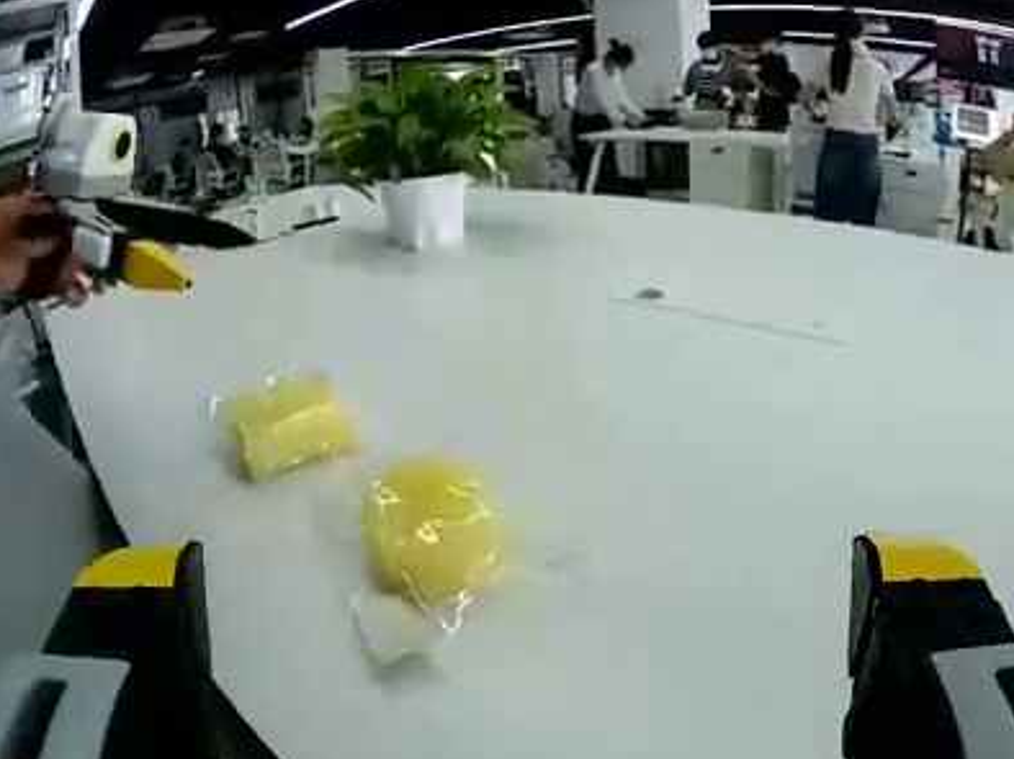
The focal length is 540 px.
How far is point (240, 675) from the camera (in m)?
0.196
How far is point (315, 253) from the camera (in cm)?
99.1
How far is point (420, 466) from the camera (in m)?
0.303
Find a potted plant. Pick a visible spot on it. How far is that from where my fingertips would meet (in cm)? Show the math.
Where the fingertips would meet: at (574, 532), depth ≈ 12.8 cm
Potted plant: at (413, 145), depth ≈ 84.1 cm
Ahead = object depth - fingertip depth = 84.1 - 12.8 = 71.3 cm
Right of the fingertips ≈ -20.1 cm
Down from the fingertips ≈ -32.6 cm
Distance = sqrt(ahead^2 + right^2 + down^2) = sqrt(71.3^2 + (-20.1)^2 + (-32.6)^2) = 80.9 cm
